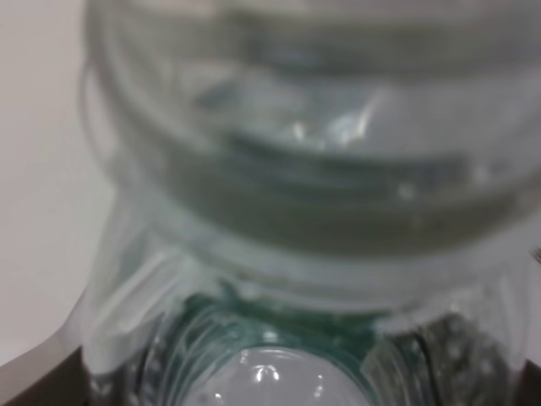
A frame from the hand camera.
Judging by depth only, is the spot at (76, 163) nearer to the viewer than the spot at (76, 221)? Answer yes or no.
Yes
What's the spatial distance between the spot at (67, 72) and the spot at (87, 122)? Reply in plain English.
Looks like 1.5 in.
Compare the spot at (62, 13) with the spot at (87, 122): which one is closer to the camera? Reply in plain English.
The spot at (62, 13), it seems.
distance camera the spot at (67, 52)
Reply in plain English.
Roughly 7.6 in from the viewpoint.
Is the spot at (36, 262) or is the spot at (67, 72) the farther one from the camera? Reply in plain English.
The spot at (36, 262), by depth.
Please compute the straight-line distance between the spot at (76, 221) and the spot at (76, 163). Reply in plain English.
Best guess: 2.1 in.
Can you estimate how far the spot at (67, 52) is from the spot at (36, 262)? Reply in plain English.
Somewhere around 6.1 in.
